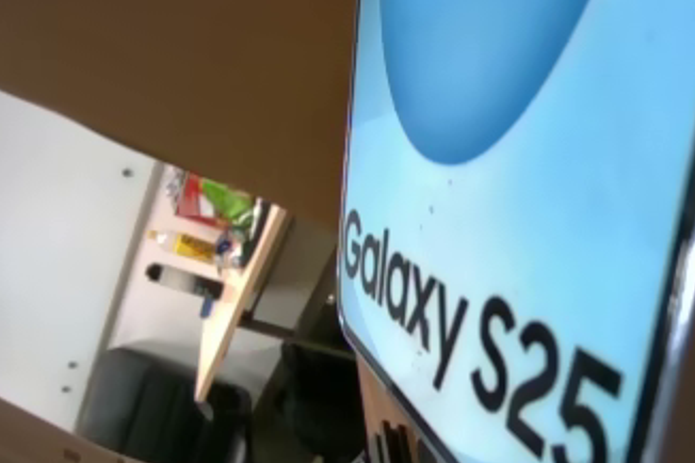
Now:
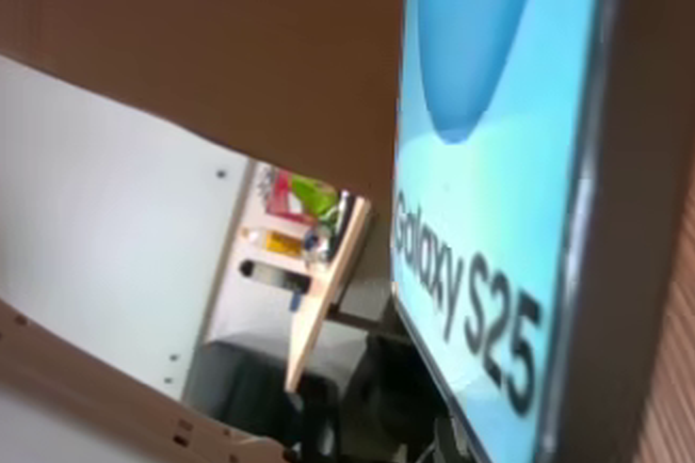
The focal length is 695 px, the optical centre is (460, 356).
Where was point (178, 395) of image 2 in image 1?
[74, 409]
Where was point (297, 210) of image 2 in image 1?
[209, 213]
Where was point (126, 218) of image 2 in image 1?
[20, 216]
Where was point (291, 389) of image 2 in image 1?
[200, 398]
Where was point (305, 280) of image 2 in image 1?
[217, 286]
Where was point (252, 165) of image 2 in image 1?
[160, 165]
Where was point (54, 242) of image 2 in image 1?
out of view
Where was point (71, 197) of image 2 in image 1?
out of view
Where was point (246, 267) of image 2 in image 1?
[153, 271]
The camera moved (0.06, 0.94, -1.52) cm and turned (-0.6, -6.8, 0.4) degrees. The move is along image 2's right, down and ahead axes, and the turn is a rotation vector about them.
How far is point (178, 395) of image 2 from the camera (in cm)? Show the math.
Same point in image 1: (74, 409)
Lens distortion: small
With the camera's turn undone = (74, 409) rotated by (0.6, 6.8, -0.4) degrees = (176, 401)
Shift in y = 401 - 395 = 6 px, too small to triangulate
Depth ~ 286.8 cm
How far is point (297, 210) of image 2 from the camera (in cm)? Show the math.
Same point in image 1: (209, 213)
Lens distortion: small
With the camera's turn undone = (209, 213) rotated by (0.6, 6.8, -0.4) degrees = (297, 212)
Shift in y = 212 - 210 = 2 px, too small to triangulate
Depth ~ 226.9 cm
